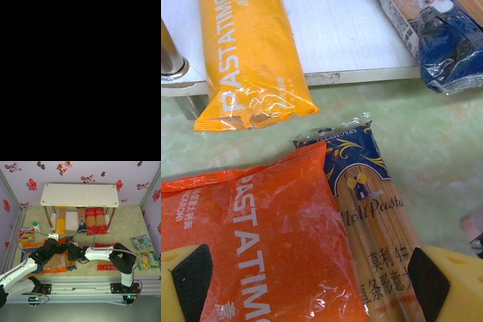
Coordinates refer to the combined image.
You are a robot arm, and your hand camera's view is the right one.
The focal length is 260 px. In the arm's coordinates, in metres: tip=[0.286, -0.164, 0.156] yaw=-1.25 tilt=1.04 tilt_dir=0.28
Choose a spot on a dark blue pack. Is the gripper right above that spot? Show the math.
Dark blue pack: at (457, 47)
Where the gripper would land: (303, 272)
Offset right in the picture ≈ 0.120 m
Offset up in the picture ≈ 0.167 m
Picture right, in the arm's axes = (cos(yaw), sin(yaw)) = (cos(-1.25), sin(-1.25)) = (0.315, -0.949)
Picture up, in the arm's axes = (-sin(yaw), cos(yaw)) = (0.949, 0.315)
Move = offset right × picture right + offset up × picture up = 0.120 × (0.315, -0.949) + 0.167 × (0.949, 0.315) = (0.196, -0.061) m
Goal = tip + move = (0.286, -0.164) + (0.196, -0.061) = (0.482, -0.225) m
Length of the move = √(0.196² + (-0.061)²) = 0.205 m
Lined up (within 0.02 m)? 0.205 ≥ 0.02, so no
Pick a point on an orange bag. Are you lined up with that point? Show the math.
Orange bag: at (263, 235)
Where the gripper would land: (303, 272)
Offset right in the picture ≈ -0.026 m
Offset up in the picture ≈ 0.022 m
Picture right, in the arm's axes = (cos(yaw), sin(yaw)) = (cos(-1.25), sin(-1.25)) = (0.315, -0.949)
Picture up, in the arm's axes = (-sin(yaw), cos(yaw)) = (0.949, 0.315)
Move = offset right × picture right + offset up × picture up = -0.026 × (0.315, -0.949) + 0.022 × (0.949, 0.315) = (0.013, 0.032) m
Goal = tip + move = (0.286, -0.164) + (0.013, 0.032) = (0.299, -0.132) m
Length of the move = √(0.013² + 0.032²) = 0.035 m
Lined up (within 0.02 m)? 0.035 ≥ 0.02, so no
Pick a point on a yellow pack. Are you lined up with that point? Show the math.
Yellow pack: at (249, 60)
Where the gripper would land: (303, 272)
Offset right in the picture ≈ -0.044 m
Offset up in the picture ≈ 0.139 m
Picture right, in the arm's axes = (cos(yaw), sin(yaw)) = (cos(-1.25), sin(-1.25)) = (0.315, -0.949)
Picture up, in the arm's axes = (-sin(yaw), cos(yaw)) = (0.949, 0.315)
Move = offset right × picture right + offset up × picture up = -0.044 × (0.315, -0.949) + 0.139 × (0.949, 0.315) = (0.118, 0.086) m
Goal = tip + move = (0.286, -0.164) + (0.118, 0.086) = (0.404, -0.078) m
Length of the move = √(0.118² + 0.086²) = 0.146 m
Lined up (within 0.02 m)? 0.146 ≥ 0.02, so no
